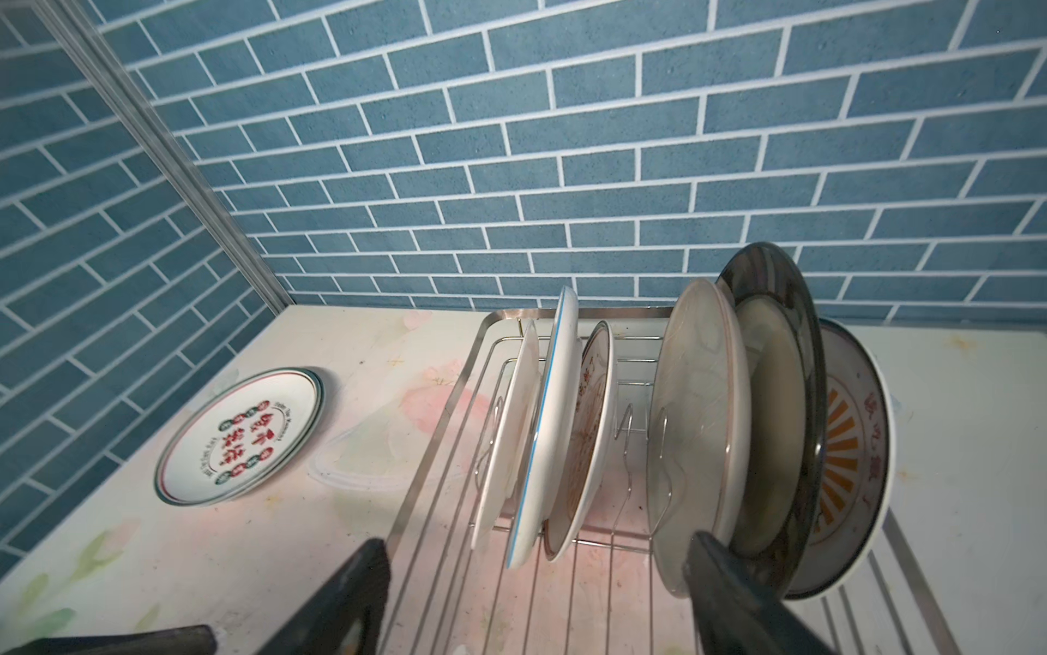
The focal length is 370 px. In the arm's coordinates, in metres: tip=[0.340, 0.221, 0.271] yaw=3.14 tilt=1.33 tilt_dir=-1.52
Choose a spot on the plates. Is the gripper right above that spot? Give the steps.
Plates: at (552, 419)
Where the gripper would land: below the picture
Offset right in the picture: about 0.000 m
Offset up in the picture: about 0.091 m
Picture right, in the arm's axes = (cos(yaw), sin(yaw)) = (cos(3.14), sin(3.14)) = (-1.000, 0.002)
Picture up, in the arm's axes = (-sin(yaw), cos(yaw)) = (-0.002, -1.000)
Move = offset right * picture right + offset up * picture up = 0.000 * (-1.000, 0.002) + 0.091 * (-0.002, -1.000) = (0.000, -0.091) m
New position = tip + move = (0.340, 0.221) + (0.000, -0.091) = (0.340, 0.130) m
Distance to move = sqrt(0.000^2 + (-0.091)^2) = 0.091 m
Lined up (within 0.02 m)? 0.091 >= 0.02, so no
